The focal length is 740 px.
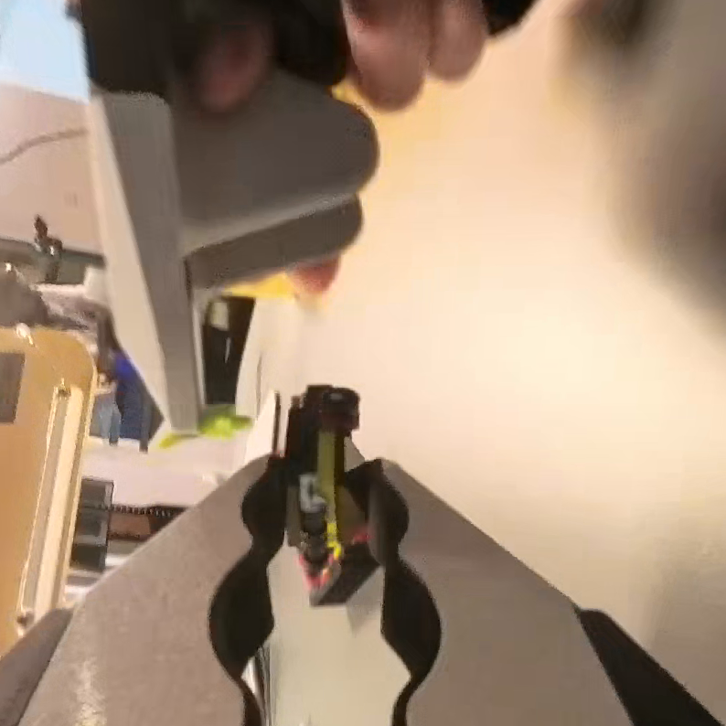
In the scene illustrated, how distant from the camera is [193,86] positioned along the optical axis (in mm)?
165

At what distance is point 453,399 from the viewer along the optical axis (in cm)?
24.0

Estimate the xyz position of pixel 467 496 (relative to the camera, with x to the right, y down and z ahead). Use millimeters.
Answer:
(31, 41, 215)

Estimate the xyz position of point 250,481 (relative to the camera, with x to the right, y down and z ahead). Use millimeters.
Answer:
(-19, 21, 121)

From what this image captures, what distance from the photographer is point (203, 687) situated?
0.076 m

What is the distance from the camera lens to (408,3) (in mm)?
194

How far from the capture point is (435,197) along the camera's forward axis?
300mm

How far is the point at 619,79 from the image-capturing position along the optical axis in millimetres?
187

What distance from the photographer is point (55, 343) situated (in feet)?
2.120

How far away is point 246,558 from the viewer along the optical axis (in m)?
0.100

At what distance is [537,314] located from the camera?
7.86 inches
